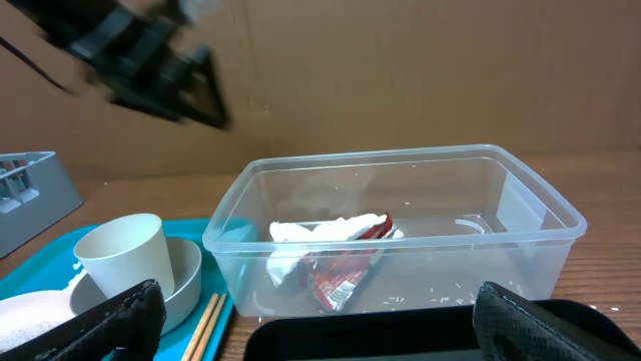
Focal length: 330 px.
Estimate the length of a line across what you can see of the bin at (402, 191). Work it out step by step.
Physical size ≈ 30.9 cm
Opposite edges: (205, 244), (582, 215)
Apparent size = sqrt((582 - 205)^2 + (244 - 215)^2) = 378 px
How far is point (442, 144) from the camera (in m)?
0.598
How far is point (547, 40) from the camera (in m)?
0.503
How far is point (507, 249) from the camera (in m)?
0.259
